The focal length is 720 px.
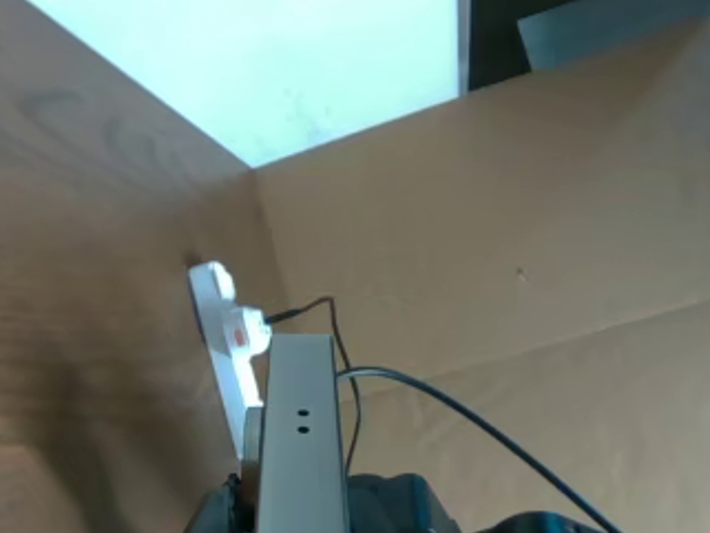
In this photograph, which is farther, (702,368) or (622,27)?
(622,27)

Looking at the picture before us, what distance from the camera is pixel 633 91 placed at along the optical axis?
110.1cm

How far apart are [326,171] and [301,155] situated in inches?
1.96

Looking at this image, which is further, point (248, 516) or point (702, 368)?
point (702, 368)

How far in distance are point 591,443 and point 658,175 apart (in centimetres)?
40.5

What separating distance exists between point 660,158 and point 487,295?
321 mm

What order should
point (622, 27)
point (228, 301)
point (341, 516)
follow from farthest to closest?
1. point (622, 27)
2. point (228, 301)
3. point (341, 516)

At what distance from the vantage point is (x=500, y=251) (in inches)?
43.83

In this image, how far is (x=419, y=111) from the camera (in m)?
1.157

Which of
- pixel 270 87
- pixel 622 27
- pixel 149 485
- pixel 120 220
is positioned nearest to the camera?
pixel 149 485

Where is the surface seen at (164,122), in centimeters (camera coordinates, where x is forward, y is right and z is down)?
(82.3, -22.1, -16.7)

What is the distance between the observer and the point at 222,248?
0.897 m

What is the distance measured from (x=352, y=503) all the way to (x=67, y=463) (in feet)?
1.298

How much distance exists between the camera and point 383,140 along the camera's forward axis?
1164 millimetres

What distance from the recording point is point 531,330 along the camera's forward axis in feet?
3.594

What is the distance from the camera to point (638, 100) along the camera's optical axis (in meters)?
1.098

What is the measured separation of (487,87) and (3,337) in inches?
35.61

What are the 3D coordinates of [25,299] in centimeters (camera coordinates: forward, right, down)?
(43.6, -20.6, 2.1)

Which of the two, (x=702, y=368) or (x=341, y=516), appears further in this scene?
(x=702, y=368)

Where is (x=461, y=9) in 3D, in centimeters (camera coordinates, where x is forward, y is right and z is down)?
(84.5, 12.2, -29.8)

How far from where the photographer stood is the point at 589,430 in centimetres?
107.1

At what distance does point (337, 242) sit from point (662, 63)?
557 millimetres

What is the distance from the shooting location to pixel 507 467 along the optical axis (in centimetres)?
107.9
